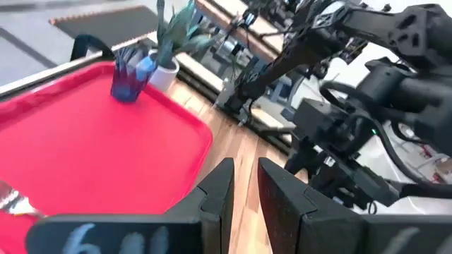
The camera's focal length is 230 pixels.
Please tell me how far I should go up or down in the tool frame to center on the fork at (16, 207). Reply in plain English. The up/down offset of the fork at (16, 207) from the tool axis, in the end effector's frame, is 15.6 cm down.
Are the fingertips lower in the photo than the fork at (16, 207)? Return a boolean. False.
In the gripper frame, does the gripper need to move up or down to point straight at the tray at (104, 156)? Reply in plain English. For pointing at the tray at (104, 156), the required vertical shift in the tool frame is down.
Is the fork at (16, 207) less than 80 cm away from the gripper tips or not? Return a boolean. True
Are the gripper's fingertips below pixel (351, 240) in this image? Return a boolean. False.
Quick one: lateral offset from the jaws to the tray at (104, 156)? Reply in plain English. The horizontal offset in the image from the tool tip to the tray at (104, 156) is 25.2 cm left.
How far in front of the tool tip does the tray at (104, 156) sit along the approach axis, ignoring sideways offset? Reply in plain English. Depth-wise, along the approach, the tray at (104, 156) lies in front of the fingers by 30.1 cm.
